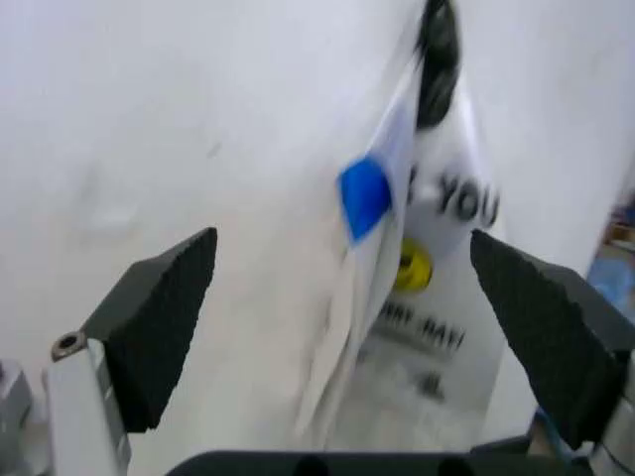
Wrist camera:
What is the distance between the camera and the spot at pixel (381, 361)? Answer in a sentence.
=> The camera sees the spot at pixel (381, 361) at a depth of 48.6 centimeters.
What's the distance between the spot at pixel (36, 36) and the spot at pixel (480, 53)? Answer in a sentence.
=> As the crow flies, the spot at pixel (36, 36) to the spot at pixel (480, 53) is 50.2 centimeters.
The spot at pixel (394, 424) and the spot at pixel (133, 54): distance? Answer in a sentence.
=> The vector from the spot at pixel (394, 424) to the spot at pixel (133, 54) has a length of 56.9 centimeters.
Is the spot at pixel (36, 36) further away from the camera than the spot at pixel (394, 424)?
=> No
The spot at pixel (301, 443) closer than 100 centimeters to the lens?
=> Yes
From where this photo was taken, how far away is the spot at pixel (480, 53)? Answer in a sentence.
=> The picture puts the spot at pixel (480, 53) at a depth of 43.9 centimeters.
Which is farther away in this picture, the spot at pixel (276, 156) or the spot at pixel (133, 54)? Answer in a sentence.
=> As for the spot at pixel (276, 156) and the spot at pixel (133, 54), the farther away is the spot at pixel (276, 156).
